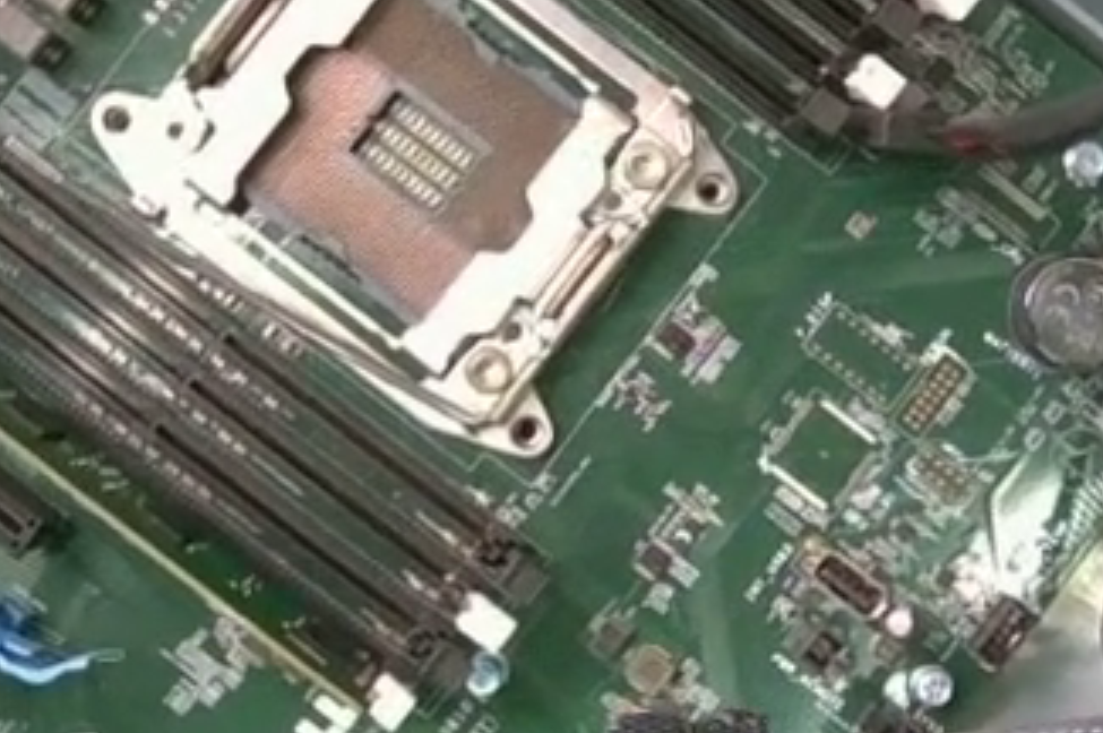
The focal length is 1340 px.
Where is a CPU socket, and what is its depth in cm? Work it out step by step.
Position in the image: (402, 144)
Opposite edges: (225, 9), (595, 296)
Size in pixels = √((595 − 225)² + (296 − 9)²) = 468 px
True size ≈ 8.4 cm
Depth = focal length × true size / size in pixels = 1340 × 8.4 / 468 = 24.1 cm
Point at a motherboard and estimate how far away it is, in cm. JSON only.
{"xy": [259, 296], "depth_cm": 23.3}
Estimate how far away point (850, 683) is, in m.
0.246
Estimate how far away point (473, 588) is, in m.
0.234
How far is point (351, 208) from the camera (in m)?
0.243
